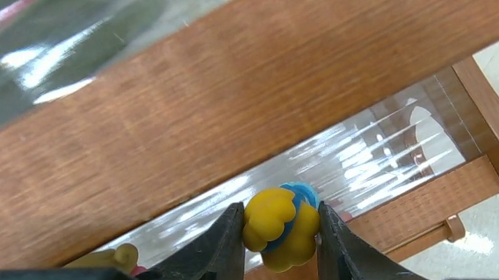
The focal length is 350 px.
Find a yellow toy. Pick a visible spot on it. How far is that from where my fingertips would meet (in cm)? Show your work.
Where the fingertips would meet: pixel (282, 211), depth ≈ 14.9 cm
Yellow toy: pixel (281, 227), depth ≈ 13.1 cm
Forward = object depth − fingertip depth = 13.1 − 14.9 = -1.8 cm
Right of the fingertips ≈ 0.0 cm
Down from the fingertips ≈ 0.4 cm
Distance = √(forward² + right² + down²) = √((-1.8)² + 0.0² + 0.4²) = 1.8 cm
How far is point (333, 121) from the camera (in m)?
0.044
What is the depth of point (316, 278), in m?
0.172
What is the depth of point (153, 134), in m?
0.043
